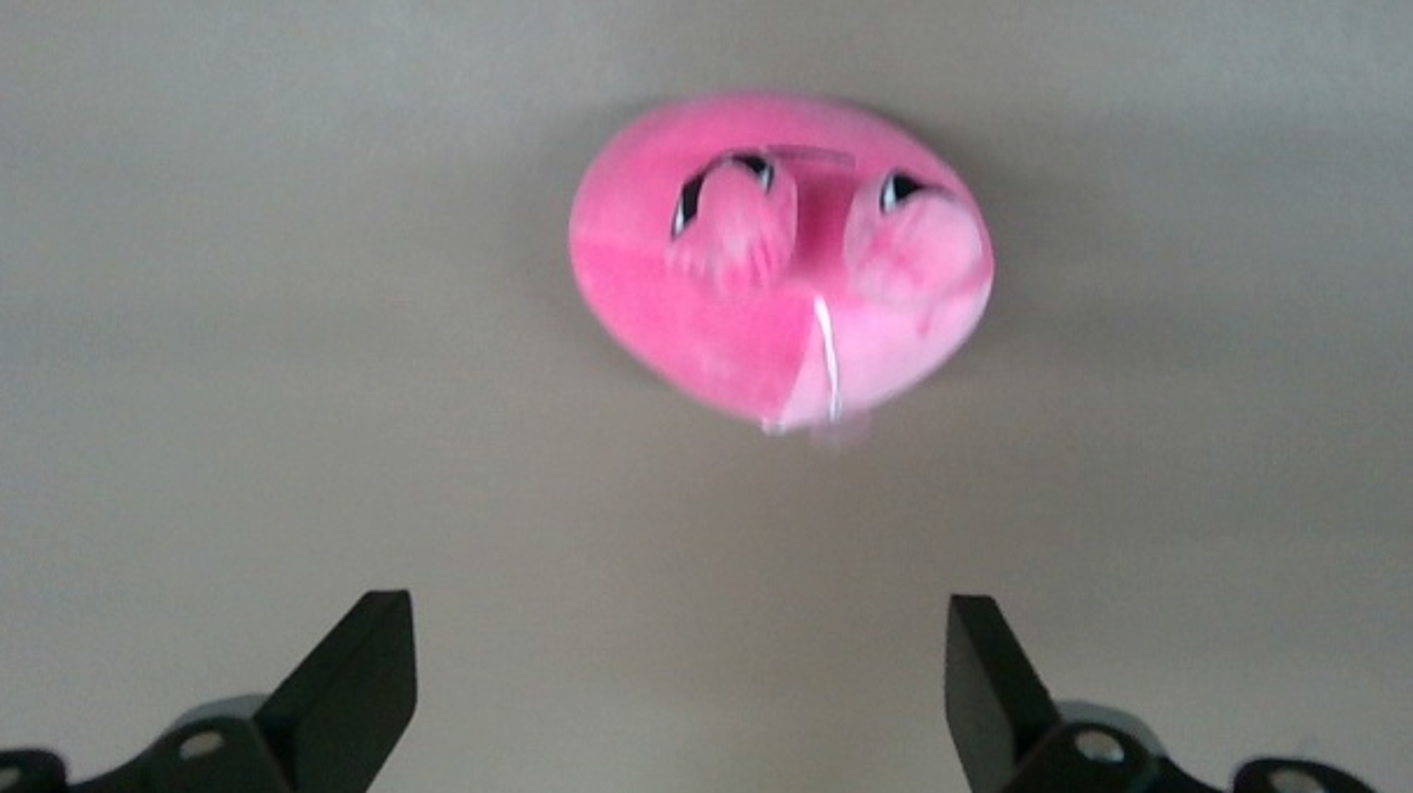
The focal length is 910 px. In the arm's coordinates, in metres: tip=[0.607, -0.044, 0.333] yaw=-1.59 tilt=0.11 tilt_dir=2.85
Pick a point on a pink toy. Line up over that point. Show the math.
Pink toy: at (772, 248)
Where the gripper would land: (726, 359)
Offset right in the image: about 0.019 m
Offset up in the image: about 0.053 m
Image right, in the arm's axes = (cos(yaw), sin(yaw)) = (cos(-1.59), sin(-1.59)) = (-0.019, -1.000)
Image up, in the arm's axes = (-sin(yaw), cos(yaw)) = (1.000, -0.019)
Move = offset right * image right + offset up * image up = 0.019 * (-0.019, -1.000) + 0.053 * (1.000, -0.019) = (0.053, -0.020) m
Target = tip + move = (0.607, -0.044) + (0.053, -0.020) = (0.660, -0.064) m
Distance to move = sqrt(0.053^2 + (-0.020)^2) = 0.057 m
Lined up before moving (within 0.02 m)? 0.057 >= 0.02, so no
